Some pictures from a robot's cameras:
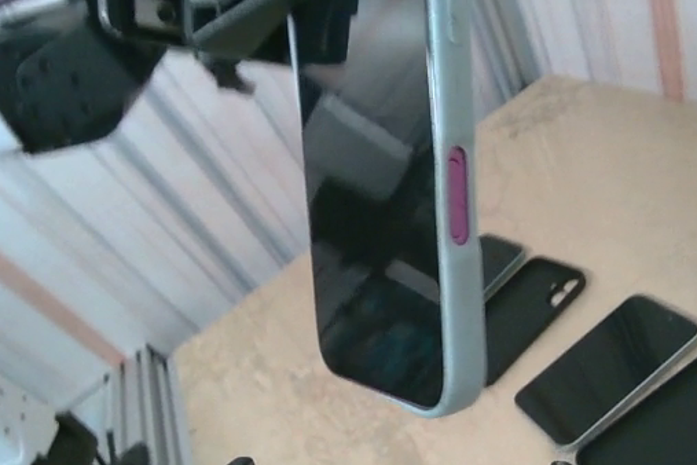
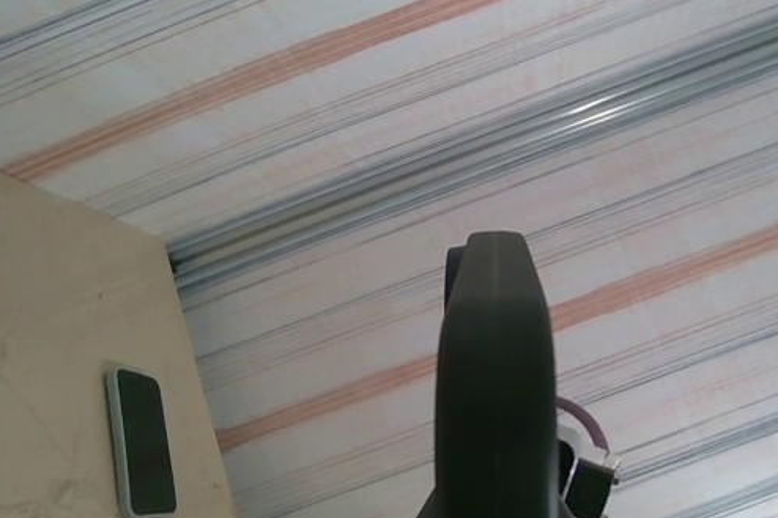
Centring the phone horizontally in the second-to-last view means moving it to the left.
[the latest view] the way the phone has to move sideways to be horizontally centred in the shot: right.
